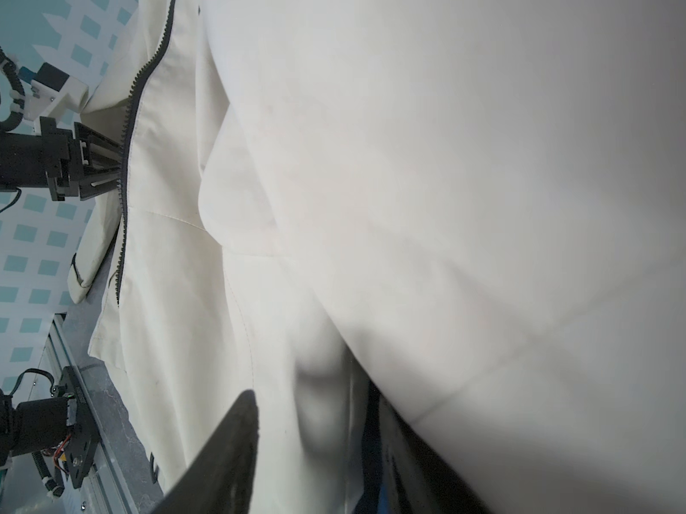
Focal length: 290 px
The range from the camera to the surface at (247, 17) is three inches.
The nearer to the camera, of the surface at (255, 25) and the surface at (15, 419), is the surface at (255, 25).
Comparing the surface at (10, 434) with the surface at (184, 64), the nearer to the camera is the surface at (184, 64).
